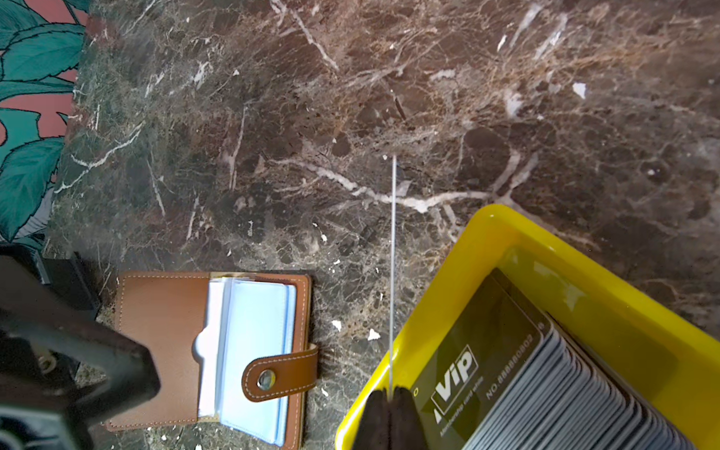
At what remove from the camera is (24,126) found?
590 millimetres

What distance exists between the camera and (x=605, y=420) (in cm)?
10.0

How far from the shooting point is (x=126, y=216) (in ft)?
1.381

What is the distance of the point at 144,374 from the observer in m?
0.104

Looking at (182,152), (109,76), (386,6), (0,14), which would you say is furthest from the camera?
(0,14)

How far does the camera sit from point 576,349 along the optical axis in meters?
0.115

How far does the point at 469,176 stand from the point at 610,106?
0.070 metres

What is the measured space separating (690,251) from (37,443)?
0.696 feet

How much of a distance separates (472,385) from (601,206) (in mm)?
93

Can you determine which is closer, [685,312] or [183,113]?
[685,312]

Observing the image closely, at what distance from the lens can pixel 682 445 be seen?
8.9 cm

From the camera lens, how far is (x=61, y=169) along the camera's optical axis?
0.583 meters

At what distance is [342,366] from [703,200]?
19.6 cm

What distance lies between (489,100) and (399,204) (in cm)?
7.5

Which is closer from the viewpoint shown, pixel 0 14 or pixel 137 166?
pixel 137 166

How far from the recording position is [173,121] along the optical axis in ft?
1.263

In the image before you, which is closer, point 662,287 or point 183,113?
point 662,287

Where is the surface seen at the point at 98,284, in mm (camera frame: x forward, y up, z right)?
(441, -67, -318)

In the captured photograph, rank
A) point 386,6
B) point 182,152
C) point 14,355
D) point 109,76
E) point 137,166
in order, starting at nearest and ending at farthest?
point 14,355, point 386,6, point 182,152, point 137,166, point 109,76

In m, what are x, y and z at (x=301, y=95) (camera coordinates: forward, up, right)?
(0.268, 0.096, -0.045)

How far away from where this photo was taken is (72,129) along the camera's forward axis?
0.580m

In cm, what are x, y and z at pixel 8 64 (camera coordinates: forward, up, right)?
(57.5, 24.2, -55.6)
